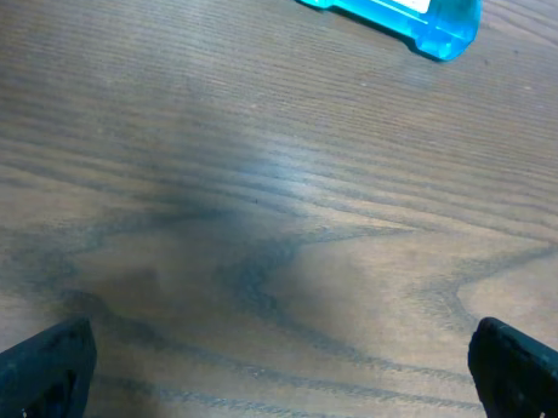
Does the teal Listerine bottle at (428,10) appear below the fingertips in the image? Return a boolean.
False
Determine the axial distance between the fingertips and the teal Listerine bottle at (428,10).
Roughly 20.8 centimetres
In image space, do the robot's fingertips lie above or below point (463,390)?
Above
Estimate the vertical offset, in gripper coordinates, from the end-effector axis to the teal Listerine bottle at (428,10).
Up: 7.2 centimetres
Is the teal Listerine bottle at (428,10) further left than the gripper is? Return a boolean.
False
